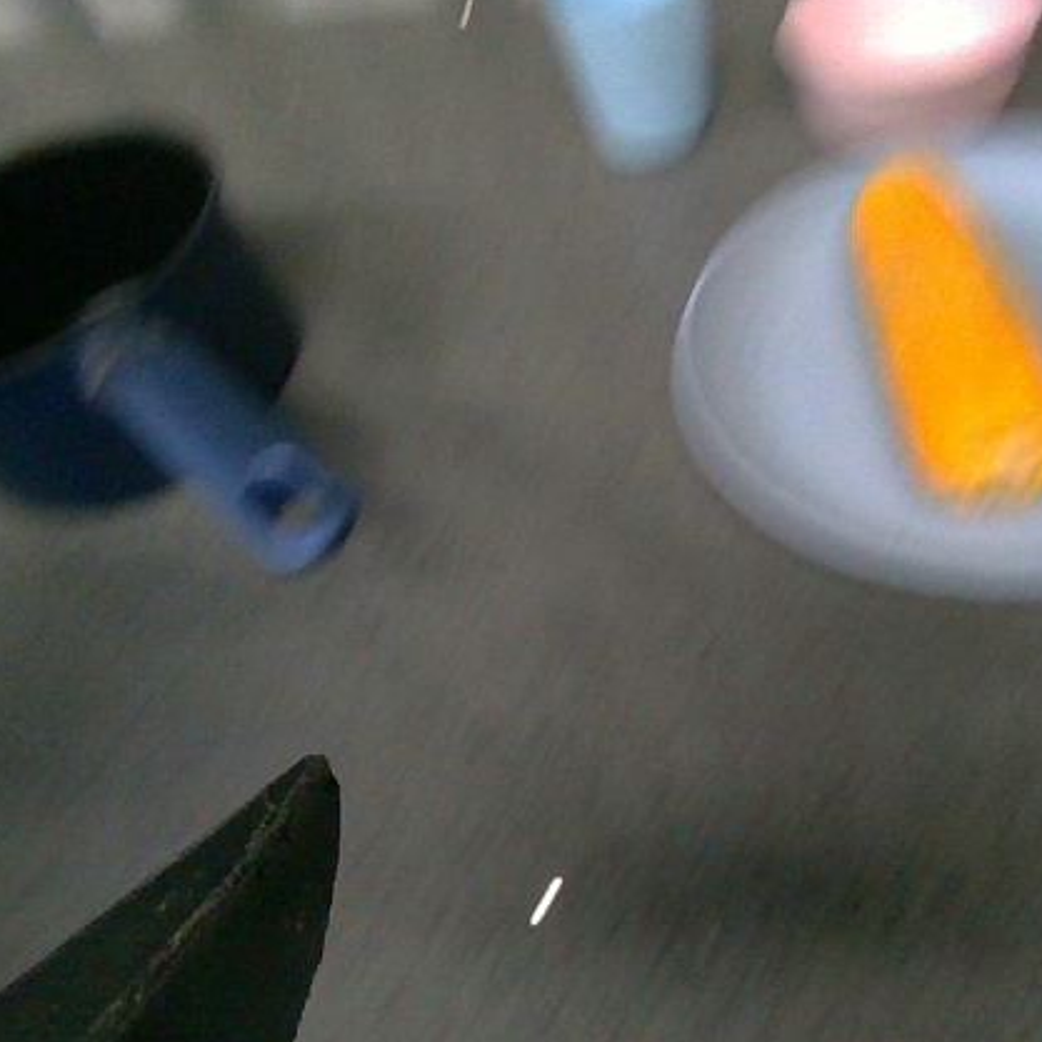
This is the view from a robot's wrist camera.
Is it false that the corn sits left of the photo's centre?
yes
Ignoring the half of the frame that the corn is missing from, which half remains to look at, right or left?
right
